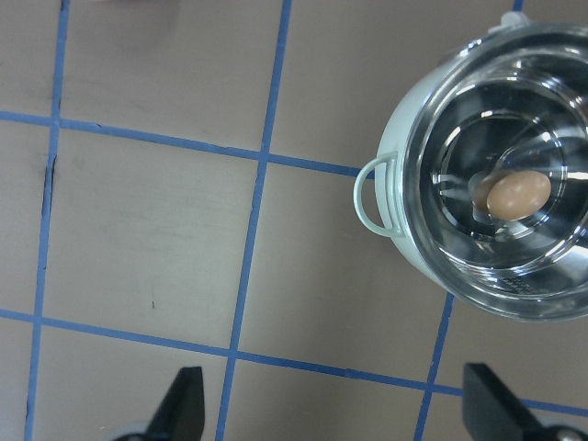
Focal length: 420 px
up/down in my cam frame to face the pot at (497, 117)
For pointing at the pot, the required shift in the wrist image is up.
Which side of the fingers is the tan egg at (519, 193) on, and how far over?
The left/right displacement of the tan egg at (519, 193) relative to the tool tip is 19.7 cm to the right.
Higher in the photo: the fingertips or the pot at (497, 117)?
The pot at (497, 117) is higher in the photo.
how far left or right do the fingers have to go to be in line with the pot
To be in line with the pot, the fingertips should slide 18.5 cm to the right.
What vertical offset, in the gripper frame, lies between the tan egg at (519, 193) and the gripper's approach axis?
The up/down offset of the tan egg at (519, 193) from the tool axis, in the gripper's own frame, is 5.9 cm up.
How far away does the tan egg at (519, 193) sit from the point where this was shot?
The tan egg at (519, 193) has a depth from the camera of 39.8 cm.
